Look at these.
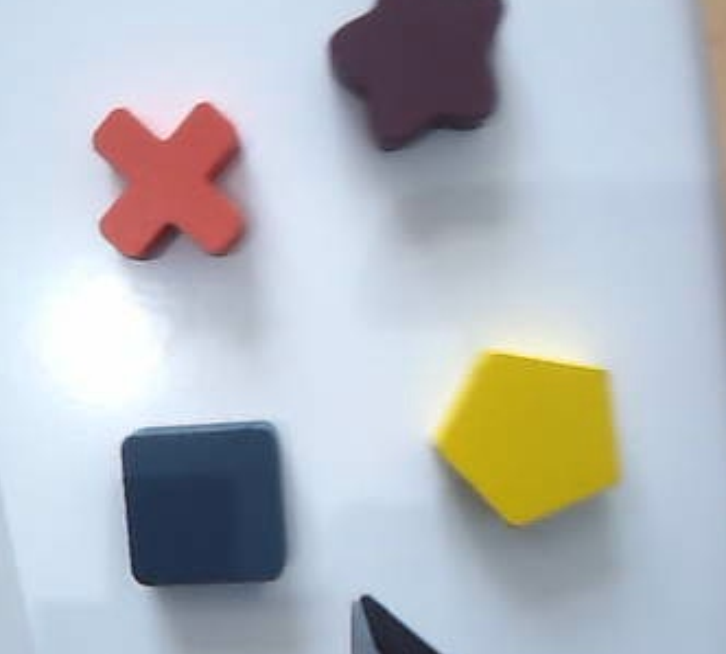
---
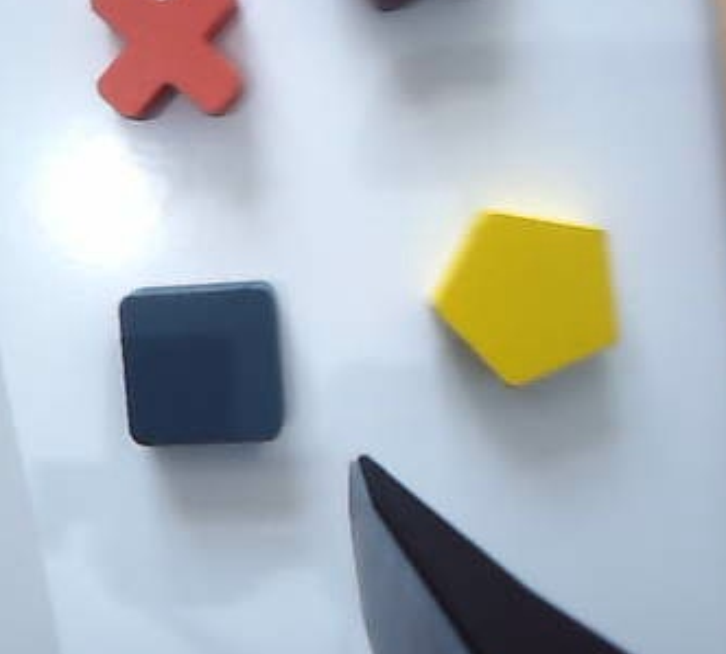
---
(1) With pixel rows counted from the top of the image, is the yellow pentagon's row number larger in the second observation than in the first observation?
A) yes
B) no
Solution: B
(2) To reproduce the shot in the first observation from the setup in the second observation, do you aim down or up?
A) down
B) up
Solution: B
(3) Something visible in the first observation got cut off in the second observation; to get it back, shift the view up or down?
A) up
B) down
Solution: A
